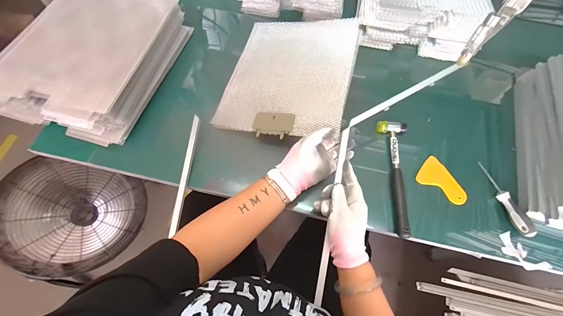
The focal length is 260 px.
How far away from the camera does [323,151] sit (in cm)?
51.1

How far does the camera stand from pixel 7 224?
2.697 ft

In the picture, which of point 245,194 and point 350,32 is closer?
point 245,194

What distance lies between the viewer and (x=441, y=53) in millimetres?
655

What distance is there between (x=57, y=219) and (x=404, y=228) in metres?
1.055

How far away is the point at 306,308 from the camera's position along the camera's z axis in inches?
13.22

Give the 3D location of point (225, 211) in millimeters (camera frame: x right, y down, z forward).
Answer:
(-90, 86, 431)

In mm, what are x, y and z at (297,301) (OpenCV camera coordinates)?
(21, 186, 345)

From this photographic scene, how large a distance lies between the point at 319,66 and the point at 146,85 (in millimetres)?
378

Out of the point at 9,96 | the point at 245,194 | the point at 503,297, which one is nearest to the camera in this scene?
the point at 245,194

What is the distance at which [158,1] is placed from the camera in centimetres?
61.7

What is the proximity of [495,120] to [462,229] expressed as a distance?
295mm

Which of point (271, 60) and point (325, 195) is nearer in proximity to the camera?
point (325, 195)

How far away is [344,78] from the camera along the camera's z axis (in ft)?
1.773

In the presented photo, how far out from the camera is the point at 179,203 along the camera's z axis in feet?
1.671

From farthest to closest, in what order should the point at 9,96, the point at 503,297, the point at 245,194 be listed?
1. the point at 503,297
2. the point at 9,96
3. the point at 245,194

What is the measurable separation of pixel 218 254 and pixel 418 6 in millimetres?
678

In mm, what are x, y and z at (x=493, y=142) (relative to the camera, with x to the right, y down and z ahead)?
(538, -40, 656)

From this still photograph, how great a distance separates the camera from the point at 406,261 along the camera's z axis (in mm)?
1129

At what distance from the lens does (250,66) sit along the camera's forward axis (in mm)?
627

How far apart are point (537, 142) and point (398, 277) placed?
81.2 centimetres

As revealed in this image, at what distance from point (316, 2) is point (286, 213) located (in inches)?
37.30
